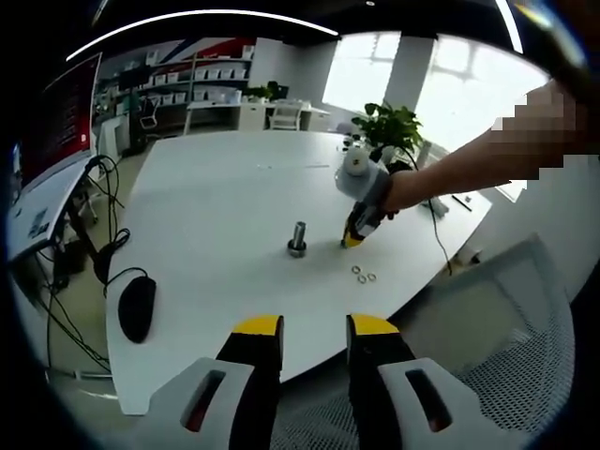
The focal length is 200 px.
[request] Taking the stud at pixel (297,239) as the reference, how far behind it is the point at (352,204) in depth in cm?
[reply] Roughly 21.7 centimetres.
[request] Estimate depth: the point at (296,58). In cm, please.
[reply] Roughly 422.3 centimetres.
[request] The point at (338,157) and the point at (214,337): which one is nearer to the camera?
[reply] The point at (214,337).
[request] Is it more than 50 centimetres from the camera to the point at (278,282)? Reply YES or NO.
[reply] NO.
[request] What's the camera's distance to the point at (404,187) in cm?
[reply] Roughly 27.4 centimetres.
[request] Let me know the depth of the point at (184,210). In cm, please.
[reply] Roughly 40.9 centimetres.
